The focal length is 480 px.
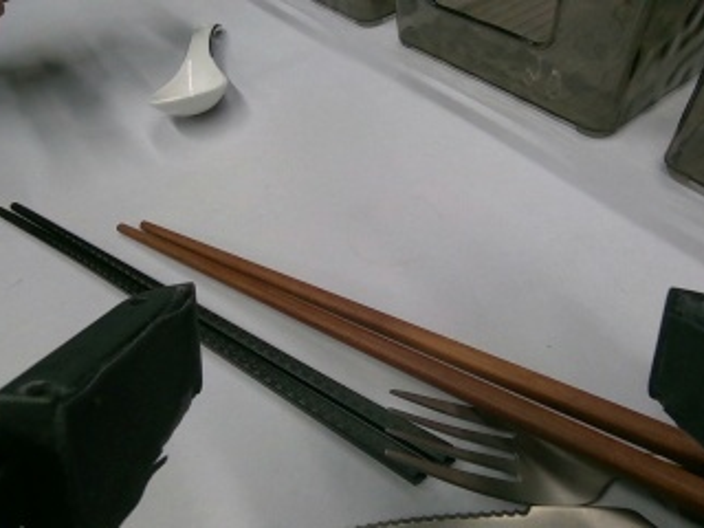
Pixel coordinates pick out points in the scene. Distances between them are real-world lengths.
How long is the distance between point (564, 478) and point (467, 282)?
71 mm

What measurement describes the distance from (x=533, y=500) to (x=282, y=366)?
3.33 inches

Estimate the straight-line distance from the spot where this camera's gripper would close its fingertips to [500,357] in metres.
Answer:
0.057

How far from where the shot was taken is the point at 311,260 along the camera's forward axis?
0.628 ft

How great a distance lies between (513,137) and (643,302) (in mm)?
99

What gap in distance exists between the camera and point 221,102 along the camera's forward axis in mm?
283

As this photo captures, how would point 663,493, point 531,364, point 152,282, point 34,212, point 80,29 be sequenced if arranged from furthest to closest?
point 80,29
point 34,212
point 152,282
point 531,364
point 663,493

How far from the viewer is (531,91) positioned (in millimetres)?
225

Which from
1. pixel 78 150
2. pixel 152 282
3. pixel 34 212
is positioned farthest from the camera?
pixel 78 150

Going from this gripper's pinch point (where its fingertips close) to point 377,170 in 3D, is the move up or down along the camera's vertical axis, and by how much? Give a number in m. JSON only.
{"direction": "up", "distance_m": 0.050}

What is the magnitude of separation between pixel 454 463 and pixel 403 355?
0.116 feet

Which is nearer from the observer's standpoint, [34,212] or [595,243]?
[595,243]

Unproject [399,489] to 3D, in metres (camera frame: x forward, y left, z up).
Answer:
(0.131, -0.013, -0.062)

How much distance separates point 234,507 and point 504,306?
0.343ft

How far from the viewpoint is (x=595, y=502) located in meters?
0.119

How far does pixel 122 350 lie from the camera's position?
0.066m

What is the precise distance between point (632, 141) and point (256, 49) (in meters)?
0.236

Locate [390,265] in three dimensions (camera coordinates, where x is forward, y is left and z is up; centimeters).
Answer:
(18.3, -1.5, 0.0)

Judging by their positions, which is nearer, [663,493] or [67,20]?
[663,493]

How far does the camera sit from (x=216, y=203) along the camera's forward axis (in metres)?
0.224

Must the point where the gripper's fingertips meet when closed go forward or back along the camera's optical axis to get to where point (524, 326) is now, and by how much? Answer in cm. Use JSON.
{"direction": "forward", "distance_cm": 4.5}

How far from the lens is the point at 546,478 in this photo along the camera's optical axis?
124 mm

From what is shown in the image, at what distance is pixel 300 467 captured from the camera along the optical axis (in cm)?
13.9

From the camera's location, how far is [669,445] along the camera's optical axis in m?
0.118

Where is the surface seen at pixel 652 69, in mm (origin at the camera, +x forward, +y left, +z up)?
(196, -128, 83)

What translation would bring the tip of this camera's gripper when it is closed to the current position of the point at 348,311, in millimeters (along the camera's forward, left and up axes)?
(55, 15, -10)

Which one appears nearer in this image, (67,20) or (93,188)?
(93,188)
